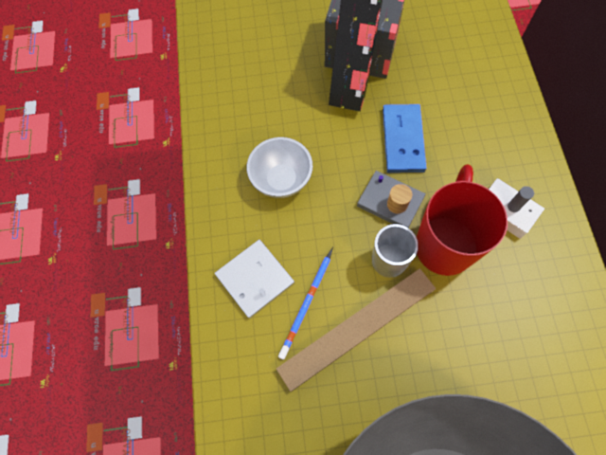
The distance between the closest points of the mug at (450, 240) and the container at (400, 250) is 0.3 inches.
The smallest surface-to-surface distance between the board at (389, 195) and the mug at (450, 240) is 0.5 inches.
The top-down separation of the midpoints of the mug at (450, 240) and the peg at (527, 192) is 3.7 inches.
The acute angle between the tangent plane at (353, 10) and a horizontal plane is 69 degrees.
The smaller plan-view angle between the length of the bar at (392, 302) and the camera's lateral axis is 34 degrees.
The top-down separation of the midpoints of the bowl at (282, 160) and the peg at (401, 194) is 6.1 inches.
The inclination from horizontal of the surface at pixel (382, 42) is 90 degrees.
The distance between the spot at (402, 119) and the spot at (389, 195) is 5.1 inches.
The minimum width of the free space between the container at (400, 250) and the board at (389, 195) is 1.0 inches.
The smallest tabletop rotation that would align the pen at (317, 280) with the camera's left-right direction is 65 degrees.
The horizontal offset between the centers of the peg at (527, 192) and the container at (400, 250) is 6.5 inches.
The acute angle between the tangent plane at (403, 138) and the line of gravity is 90 degrees.
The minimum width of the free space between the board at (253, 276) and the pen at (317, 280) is 0.8 inches.
